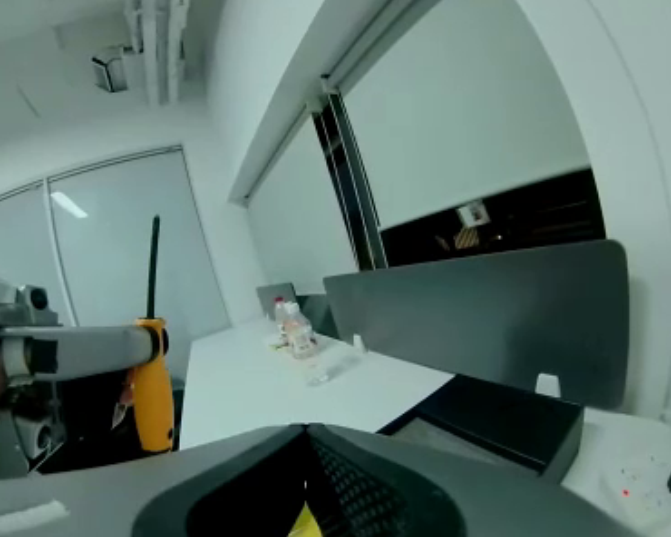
Operator: how far apart the box @ (497, 410) and the spot at (113, 251)
Robot: 2.47 m.
Operator: how far apart the spot at (251, 322) and the spot at (318, 234)
Robot: 1.12 m.
Operator: how far apart the spot at (211, 369) and the spot at (378, 311)
Robot: 0.82 m.
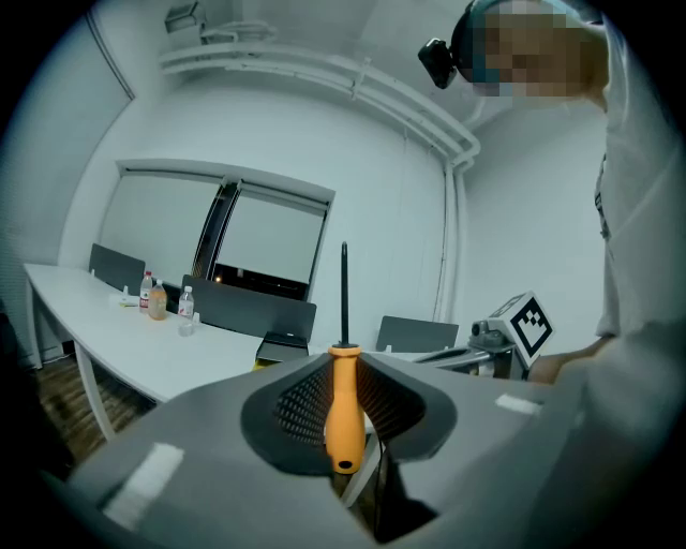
Operator: how far apart the spot at (462, 264) and the spot at (449, 202)
Robot: 0.64 m.
Operator: how far apart the spot at (251, 253) and the spot at (262, 250)
Robot: 0.08 m.
Operator: how far apart the spot at (428, 371) and the spot at (332, 395)
Robot: 0.07 m.
